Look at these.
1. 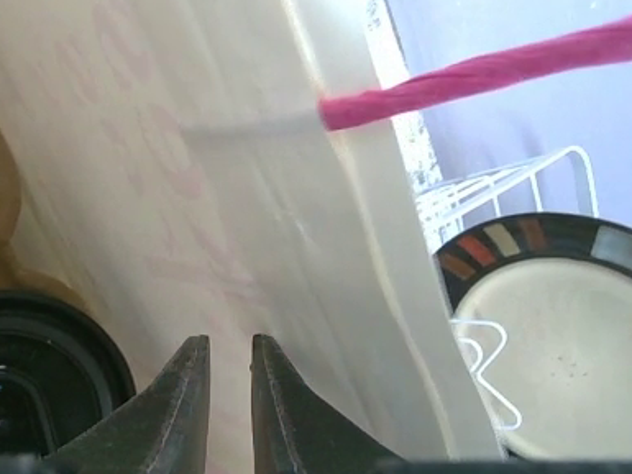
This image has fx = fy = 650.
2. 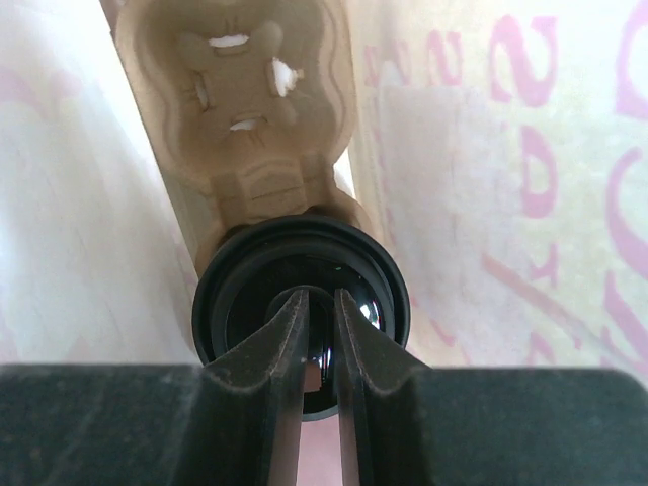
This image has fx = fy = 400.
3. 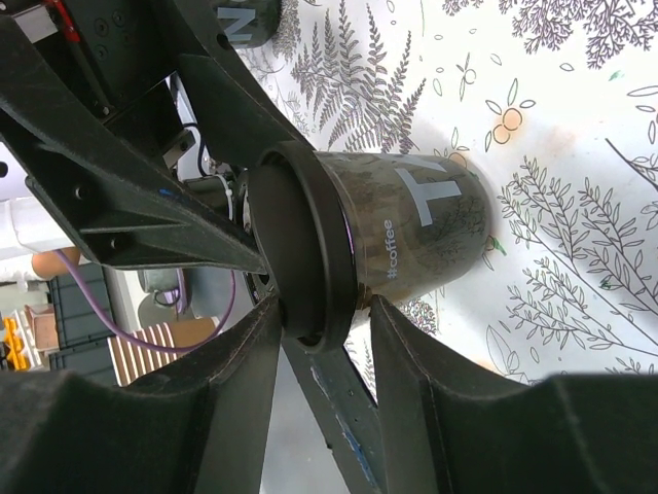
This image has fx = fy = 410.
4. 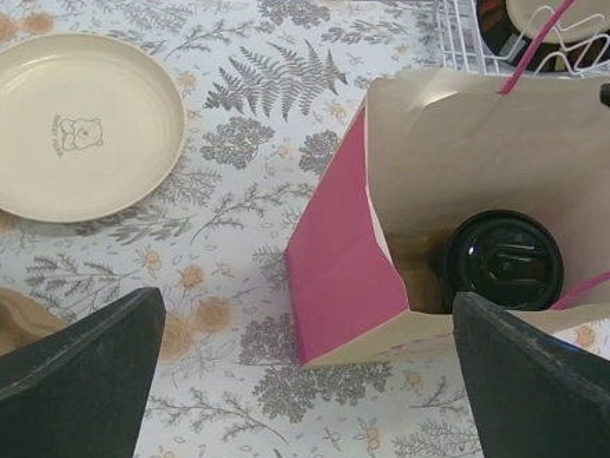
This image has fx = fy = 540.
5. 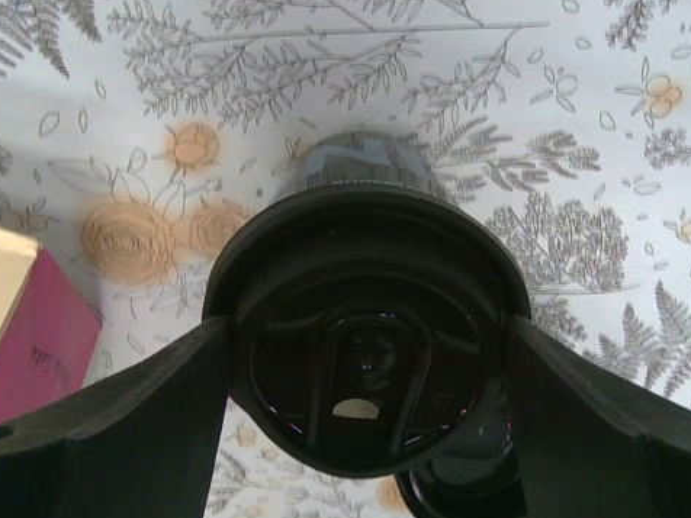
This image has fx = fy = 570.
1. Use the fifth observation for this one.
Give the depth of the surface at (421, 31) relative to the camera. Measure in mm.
207 millimeters.
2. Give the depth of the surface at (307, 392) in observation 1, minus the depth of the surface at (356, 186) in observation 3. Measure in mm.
-41 millimeters.
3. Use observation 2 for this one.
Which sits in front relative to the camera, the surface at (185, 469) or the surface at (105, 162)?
The surface at (185, 469).
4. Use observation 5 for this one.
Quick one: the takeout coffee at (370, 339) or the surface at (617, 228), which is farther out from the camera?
The surface at (617, 228).
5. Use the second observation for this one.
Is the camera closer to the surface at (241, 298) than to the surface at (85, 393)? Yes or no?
No.
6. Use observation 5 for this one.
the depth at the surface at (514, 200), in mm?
244 millimeters.
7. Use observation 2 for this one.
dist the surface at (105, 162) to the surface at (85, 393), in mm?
212 millimeters.
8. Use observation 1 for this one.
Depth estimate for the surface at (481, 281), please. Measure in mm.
440 millimeters.
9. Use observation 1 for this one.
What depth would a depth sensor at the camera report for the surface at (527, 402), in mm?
452 millimeters.
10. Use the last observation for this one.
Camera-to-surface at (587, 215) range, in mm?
247 millimeters.
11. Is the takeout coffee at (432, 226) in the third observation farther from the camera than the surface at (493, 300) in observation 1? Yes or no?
No.
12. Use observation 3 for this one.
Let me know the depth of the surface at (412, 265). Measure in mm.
159 millimeters.
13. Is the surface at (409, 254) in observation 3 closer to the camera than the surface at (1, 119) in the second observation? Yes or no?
Yes.
